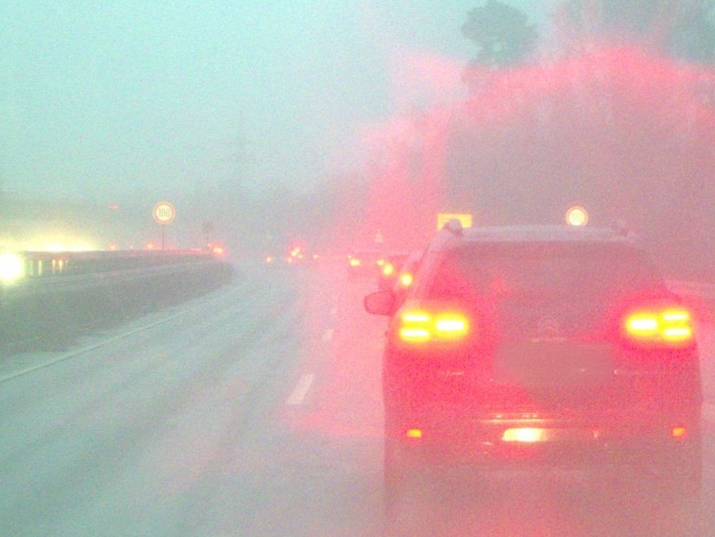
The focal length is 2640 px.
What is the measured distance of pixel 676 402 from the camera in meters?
13.7

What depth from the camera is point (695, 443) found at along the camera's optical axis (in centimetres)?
1365

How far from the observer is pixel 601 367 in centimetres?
1357

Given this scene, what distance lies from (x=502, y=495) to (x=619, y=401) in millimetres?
768

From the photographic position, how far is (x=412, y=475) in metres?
13.7

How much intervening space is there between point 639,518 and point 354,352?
1705 millimetres

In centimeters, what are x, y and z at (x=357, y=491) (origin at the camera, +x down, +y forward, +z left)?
(114, 1351, 0)

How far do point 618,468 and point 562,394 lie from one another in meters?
0.48

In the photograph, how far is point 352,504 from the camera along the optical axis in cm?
1363

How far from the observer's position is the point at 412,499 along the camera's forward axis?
44.7ft

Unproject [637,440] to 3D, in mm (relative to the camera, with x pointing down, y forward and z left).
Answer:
(877, 13506, -1442)

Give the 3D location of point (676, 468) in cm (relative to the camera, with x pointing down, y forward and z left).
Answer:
(103, 1364, -165)

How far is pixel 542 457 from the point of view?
13.6m

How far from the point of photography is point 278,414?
13.6 metres

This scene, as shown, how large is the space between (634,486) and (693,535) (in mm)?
385

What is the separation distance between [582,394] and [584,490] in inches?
19.4

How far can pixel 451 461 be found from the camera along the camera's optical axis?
44.7 feet

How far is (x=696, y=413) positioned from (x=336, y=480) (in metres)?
1.89
